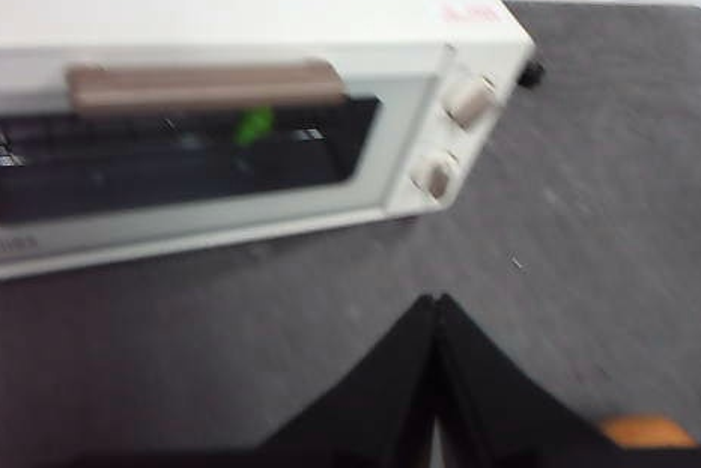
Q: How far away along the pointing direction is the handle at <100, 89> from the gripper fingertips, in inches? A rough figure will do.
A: 8in ahead.
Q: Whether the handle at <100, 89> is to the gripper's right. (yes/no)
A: no
